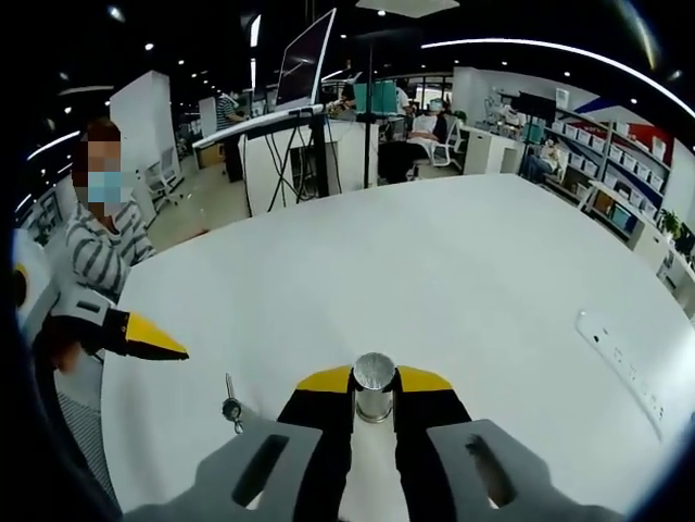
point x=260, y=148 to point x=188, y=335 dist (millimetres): 1721
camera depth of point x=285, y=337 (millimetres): 194
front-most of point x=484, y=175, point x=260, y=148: point x=484, y=175
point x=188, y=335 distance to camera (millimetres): 184
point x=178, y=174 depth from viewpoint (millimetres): 2757
